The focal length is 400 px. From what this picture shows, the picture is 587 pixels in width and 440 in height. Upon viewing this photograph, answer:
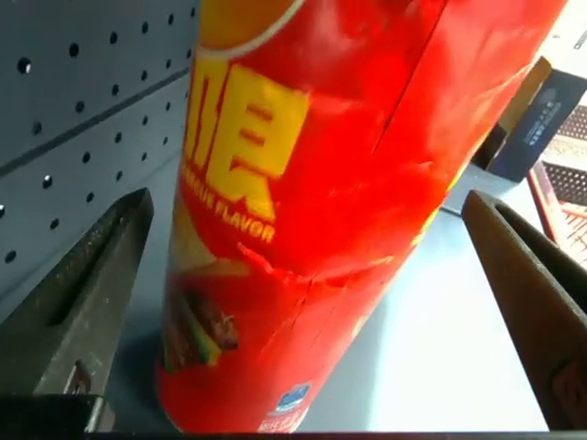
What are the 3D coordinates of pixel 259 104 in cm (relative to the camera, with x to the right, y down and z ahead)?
(-0.6, -1.9, 6.7)

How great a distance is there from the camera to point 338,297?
0.090 meters

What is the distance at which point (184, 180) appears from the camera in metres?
0.088

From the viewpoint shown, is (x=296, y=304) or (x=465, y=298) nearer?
(x=296, y=304)

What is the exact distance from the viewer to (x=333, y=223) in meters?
0.076

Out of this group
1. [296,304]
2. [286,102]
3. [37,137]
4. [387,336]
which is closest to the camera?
[286,102]

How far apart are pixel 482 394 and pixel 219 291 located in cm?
15.6

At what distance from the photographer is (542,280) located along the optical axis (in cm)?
9.1

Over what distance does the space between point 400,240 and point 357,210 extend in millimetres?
15

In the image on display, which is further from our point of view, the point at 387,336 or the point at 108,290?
the point at 387,336

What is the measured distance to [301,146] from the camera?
68 millimetres

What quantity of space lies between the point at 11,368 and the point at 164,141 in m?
0.212

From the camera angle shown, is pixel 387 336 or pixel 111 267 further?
pixel 387 336

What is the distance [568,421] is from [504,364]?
13.6 centimetres

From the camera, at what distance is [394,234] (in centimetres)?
8.1

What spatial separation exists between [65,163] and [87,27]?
0.190 ft

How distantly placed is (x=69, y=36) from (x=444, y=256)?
0.239 meters

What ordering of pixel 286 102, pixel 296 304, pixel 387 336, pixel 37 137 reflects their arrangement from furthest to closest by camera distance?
pixel 387 336 > pixel 37 137 > pixel 296 304 > pixel 286 102

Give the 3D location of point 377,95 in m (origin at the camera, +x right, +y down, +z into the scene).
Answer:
(0.013, -0.019, 0.062)

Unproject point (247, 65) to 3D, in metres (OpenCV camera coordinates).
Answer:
(-0.007, -0.025, 0.065)

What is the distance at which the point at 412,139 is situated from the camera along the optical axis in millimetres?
67

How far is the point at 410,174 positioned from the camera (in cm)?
7.2

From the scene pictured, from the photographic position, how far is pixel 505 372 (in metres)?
0.202
